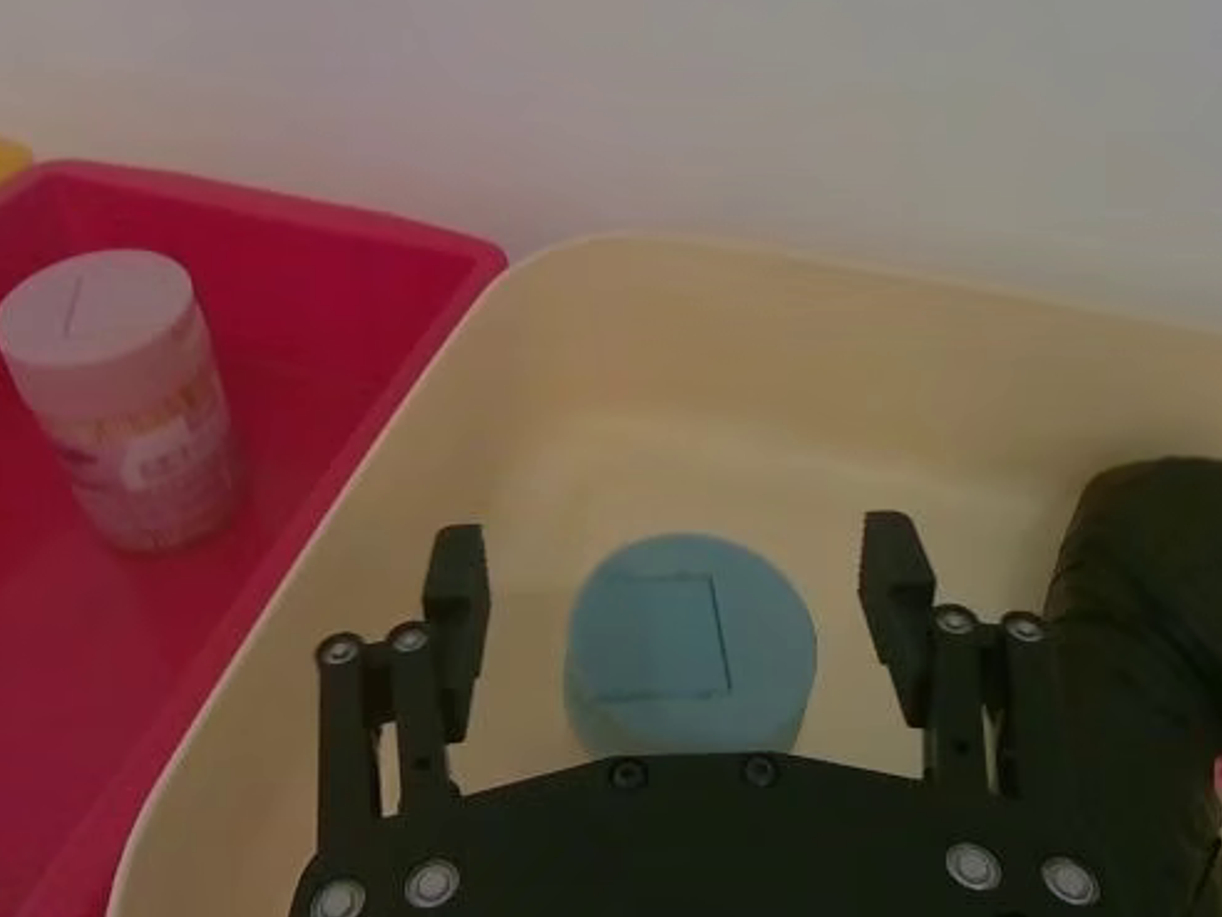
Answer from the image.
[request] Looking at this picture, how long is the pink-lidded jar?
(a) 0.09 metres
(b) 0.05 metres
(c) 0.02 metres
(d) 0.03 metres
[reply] (a)
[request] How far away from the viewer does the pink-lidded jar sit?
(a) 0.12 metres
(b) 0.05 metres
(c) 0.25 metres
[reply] (c)
